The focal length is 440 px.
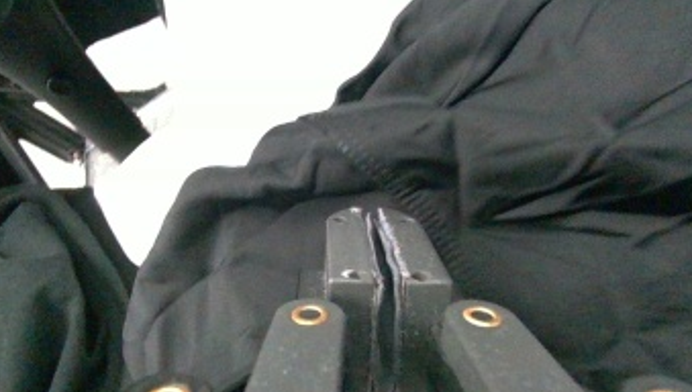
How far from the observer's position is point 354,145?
0.407 feet

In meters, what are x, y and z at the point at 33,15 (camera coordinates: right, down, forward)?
(-0.270, -0.157, 0.372)

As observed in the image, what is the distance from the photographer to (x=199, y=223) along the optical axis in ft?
0.507

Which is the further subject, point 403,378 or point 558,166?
point 558,166

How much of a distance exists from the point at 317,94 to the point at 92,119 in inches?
14.94

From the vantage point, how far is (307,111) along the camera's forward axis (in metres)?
0.180

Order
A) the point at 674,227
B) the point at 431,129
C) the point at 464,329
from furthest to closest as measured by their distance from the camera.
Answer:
1. the point at 431,129
2. the point at 674,227
3. the point at 464,329

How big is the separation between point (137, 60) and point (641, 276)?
1.537 metres

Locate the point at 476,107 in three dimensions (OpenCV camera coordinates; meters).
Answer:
(0.035, -0.024, 0.123)

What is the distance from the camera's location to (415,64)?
131 millimetres

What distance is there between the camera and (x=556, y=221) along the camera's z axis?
4.06 inches

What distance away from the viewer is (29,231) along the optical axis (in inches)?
10.96

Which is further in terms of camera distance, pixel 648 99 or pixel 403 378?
pixel 648 99

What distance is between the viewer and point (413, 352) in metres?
0.078

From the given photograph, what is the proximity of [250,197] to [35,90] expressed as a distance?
1.331 feet

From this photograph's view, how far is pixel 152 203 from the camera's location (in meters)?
0.310

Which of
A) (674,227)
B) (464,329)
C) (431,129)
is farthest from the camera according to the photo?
(431,129)

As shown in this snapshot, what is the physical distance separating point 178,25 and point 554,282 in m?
0.231

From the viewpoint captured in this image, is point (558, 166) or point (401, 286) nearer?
point (401, 286)

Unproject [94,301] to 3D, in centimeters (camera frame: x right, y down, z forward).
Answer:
(-15.0, 6.3, 25.4)

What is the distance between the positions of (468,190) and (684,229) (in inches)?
1.71

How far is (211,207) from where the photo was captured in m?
0.148

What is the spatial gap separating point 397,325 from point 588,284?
0.044 m
